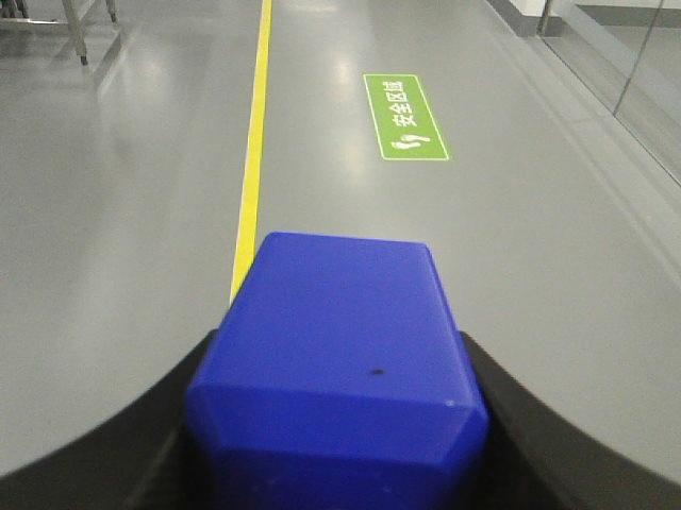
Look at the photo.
### the spot at pixel (258, 153) or the spot at pixel (297, 304) nearer to camera
Options: the spot at pixel (258, 153) | the spot at pixel (297, 304)
the spot at pixel (297, 304)

### the spot at pixel (590, 171) or the spot at pixel (543, 291) nearer to camera
Options: the spot at pixel (543, 291) | the spot at pixel (590, 171)
the spot at pixel (543, 291)

### the spot at pixel (529, 293) or the spot at pixel (225, 103) nearer to camera
Options: the spot at pixel (529, 293) | the spot at pixel (225, 103)
the spot at pixel (529, 293)

